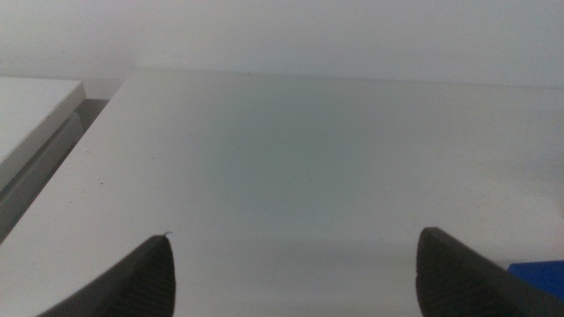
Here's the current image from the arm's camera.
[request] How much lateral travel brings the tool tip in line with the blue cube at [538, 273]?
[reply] 16.2 centimeters to the right, roughly.
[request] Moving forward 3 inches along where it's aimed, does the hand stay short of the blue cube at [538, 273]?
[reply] yes
